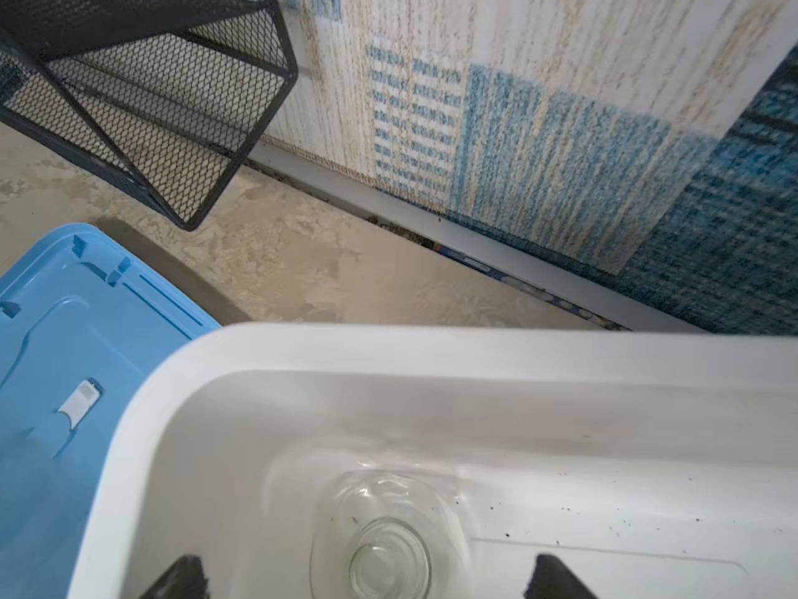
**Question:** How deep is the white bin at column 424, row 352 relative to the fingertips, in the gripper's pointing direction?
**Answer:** That'd be 1.2 in.

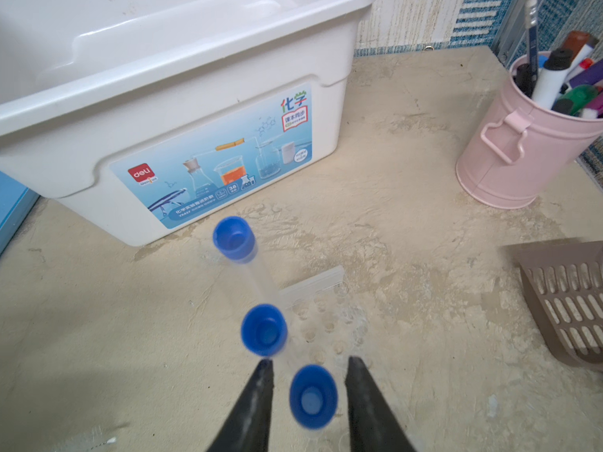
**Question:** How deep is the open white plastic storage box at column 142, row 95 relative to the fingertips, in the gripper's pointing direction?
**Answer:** That'd be 5.2 in.

